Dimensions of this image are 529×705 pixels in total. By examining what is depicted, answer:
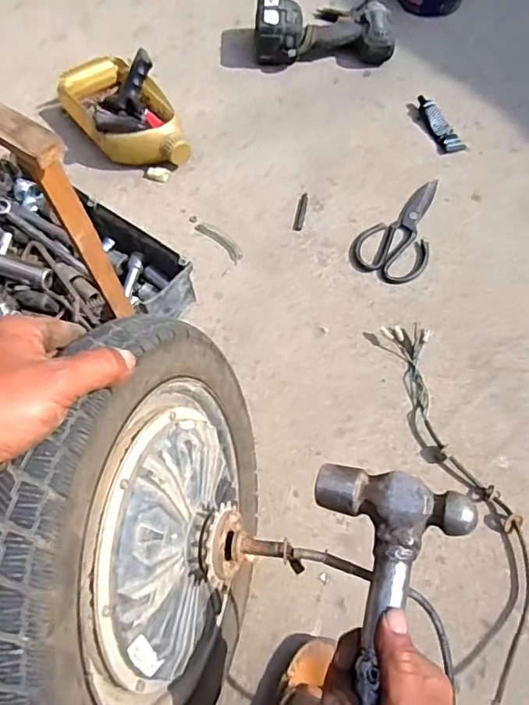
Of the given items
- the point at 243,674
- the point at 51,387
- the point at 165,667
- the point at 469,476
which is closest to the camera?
the point at 51,387

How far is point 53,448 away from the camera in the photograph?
0.299 metres

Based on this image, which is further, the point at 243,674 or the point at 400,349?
the point at 400,349

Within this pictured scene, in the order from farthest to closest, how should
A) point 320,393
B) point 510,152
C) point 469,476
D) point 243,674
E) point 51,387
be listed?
1. point 510,152
2. point 320,393
3. point 469,476
4. point 243,674
5. point 51,387

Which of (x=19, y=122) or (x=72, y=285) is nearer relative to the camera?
(x=19, y=122)

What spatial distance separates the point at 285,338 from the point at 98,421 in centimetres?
40.3

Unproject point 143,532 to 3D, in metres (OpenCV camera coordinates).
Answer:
(-0.081, 0.121, 0.361)

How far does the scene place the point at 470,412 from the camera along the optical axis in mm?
642

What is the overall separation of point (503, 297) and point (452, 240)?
10.5 centimetres

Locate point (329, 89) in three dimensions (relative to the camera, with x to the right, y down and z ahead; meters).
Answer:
(0.106, -0.430, 0.880)

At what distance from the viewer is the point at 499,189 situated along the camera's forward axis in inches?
30.23

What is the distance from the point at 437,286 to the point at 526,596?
0.377m

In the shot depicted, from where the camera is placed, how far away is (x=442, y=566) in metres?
0.565

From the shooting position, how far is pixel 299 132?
2.785ft

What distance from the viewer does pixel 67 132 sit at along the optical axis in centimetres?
85.1

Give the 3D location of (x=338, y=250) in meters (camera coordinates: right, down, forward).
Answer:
(0.102, -0.141, 0.747)

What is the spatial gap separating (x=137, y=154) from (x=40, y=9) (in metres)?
0.467

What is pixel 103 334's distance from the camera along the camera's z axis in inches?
14.46

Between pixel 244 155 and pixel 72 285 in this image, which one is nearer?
pixel 72 285

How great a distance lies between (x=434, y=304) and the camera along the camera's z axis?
0.706 m

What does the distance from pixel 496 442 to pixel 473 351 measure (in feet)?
0.386

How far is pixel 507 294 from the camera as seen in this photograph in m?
0.701

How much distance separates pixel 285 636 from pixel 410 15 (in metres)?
0.970
